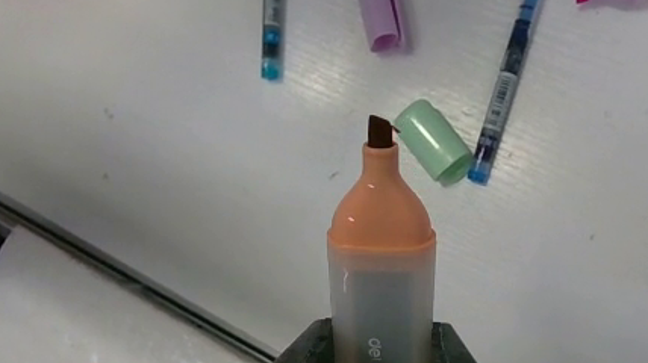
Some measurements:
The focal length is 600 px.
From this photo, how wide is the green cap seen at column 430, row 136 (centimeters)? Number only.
2.3
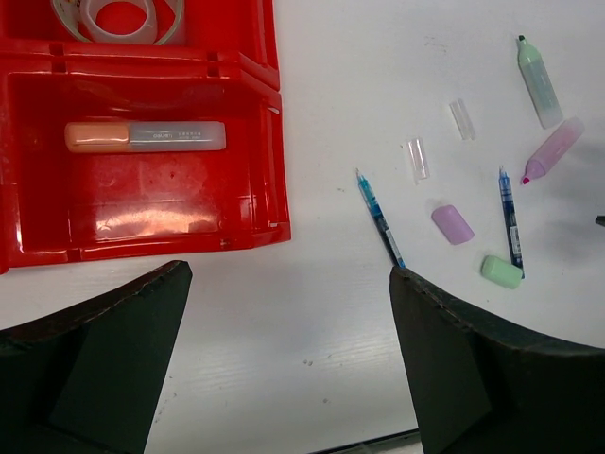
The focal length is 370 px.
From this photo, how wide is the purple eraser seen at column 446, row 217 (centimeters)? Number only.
2.2
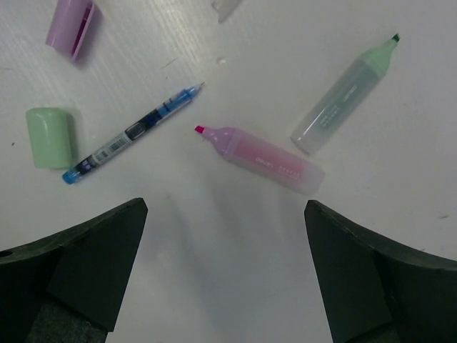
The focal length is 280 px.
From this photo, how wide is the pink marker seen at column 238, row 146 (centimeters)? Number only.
2.4
